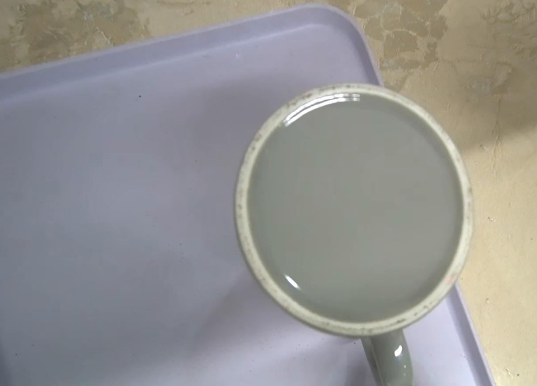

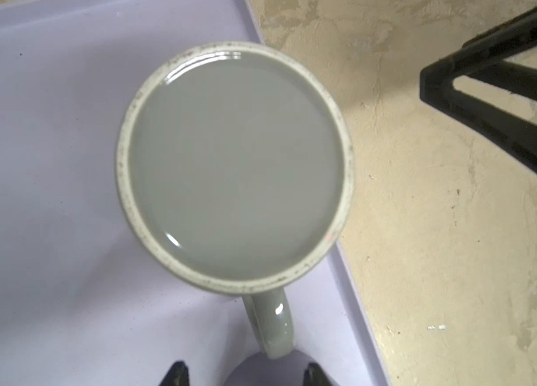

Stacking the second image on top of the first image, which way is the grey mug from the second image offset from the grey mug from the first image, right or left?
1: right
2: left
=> 2: left
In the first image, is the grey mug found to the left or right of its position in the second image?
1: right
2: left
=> 1: right
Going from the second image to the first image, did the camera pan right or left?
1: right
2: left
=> 2: left
